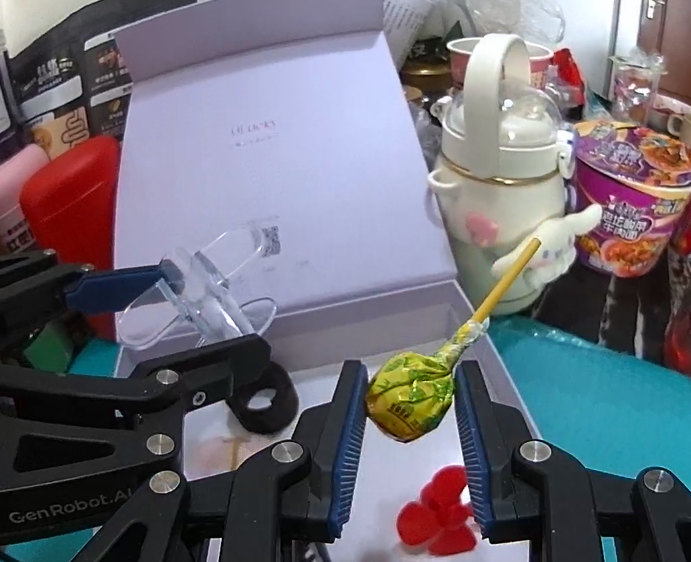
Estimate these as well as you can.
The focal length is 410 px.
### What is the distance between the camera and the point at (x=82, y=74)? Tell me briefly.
The camera is 28.5 centimetres from the point at (x=82, y=74).

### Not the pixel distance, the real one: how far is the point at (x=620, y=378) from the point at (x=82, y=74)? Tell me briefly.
About 49.4 centimetres, straight-line.

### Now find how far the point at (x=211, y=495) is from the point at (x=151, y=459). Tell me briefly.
That's roughly 1.9 centimetres.

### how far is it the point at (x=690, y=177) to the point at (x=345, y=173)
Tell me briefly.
My estimate is 26.6 centimetres.

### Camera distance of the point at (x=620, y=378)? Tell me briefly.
Roughly 21.8 centimetres from the viewpoint.

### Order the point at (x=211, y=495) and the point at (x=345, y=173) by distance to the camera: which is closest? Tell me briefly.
It's the point at (x=211, y=495).

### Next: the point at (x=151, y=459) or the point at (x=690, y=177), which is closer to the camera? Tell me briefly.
I'd say the point at (x=151, y=459).

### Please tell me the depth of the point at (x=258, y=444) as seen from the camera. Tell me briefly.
I'd say 22.5 centimetres.

